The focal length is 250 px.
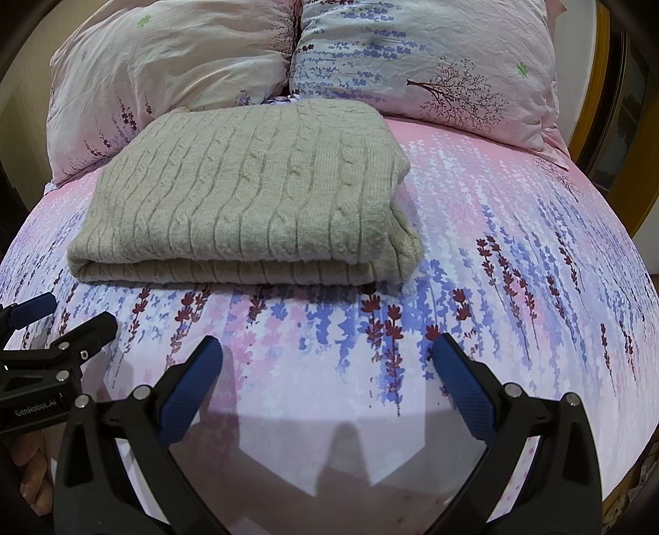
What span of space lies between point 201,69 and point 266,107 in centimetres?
15.8

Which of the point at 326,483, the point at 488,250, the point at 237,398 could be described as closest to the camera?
the point at 326,483

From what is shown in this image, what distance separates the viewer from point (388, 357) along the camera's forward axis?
0.108m

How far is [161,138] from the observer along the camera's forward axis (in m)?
0.150

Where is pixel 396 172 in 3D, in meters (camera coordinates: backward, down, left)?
(-0.113, -0.046, -0.032)

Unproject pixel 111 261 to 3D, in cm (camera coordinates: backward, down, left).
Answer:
(-11.3, -0.4, 13.4)

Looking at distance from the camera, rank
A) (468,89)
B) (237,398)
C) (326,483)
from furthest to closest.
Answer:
1. (468,89)
2. (237,398)
3. (326,483)

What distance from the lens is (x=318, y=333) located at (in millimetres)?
116

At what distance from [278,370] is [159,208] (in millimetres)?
102

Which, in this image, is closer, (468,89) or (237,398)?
(237,398)

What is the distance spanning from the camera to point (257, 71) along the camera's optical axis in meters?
0.243

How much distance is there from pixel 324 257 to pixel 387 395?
66 millimetres

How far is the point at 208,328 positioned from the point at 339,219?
8.4 cm

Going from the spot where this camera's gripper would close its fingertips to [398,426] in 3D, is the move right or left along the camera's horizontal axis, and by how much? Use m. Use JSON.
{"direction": "right", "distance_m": 0.029}

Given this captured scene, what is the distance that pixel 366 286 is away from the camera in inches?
5.16

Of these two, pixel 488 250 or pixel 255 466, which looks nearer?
pixel 255 466

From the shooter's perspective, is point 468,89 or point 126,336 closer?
point 126,336

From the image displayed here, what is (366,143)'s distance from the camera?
129 millimetres

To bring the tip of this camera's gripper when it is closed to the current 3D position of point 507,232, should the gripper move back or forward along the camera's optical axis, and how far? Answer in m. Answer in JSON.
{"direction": "forward", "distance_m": 0.028}

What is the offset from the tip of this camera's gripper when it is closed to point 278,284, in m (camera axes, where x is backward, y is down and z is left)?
(-0.003, -0.028, 0.028)

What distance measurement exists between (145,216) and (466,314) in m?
0.180

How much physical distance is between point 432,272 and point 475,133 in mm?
281

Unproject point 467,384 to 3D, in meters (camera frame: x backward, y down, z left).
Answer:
(-0.074, 0.041, -0.049)

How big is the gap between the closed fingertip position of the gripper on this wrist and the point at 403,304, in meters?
0.042

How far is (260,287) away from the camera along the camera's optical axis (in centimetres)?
13.1

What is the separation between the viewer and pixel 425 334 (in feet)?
0.375

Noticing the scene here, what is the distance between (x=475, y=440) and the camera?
81 mm
